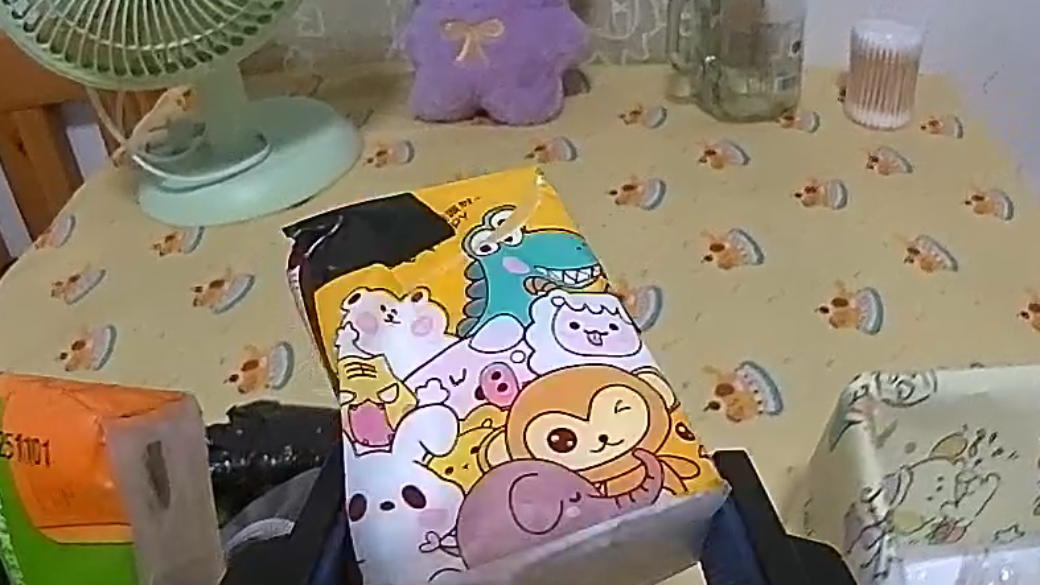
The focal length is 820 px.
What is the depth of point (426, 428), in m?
0.107
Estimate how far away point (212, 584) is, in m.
0.108
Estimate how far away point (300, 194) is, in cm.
53.5
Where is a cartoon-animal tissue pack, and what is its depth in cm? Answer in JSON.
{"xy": [531, 474], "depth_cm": 10.1}
